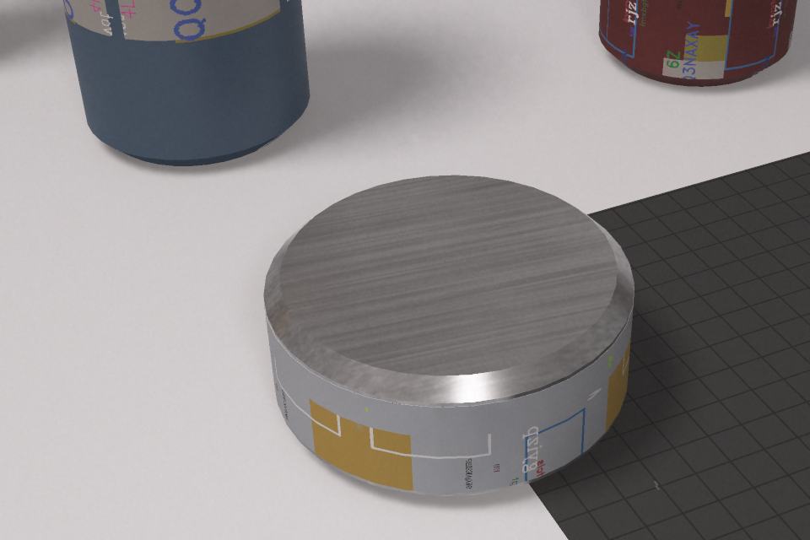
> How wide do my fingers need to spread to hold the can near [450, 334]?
8.0 cm
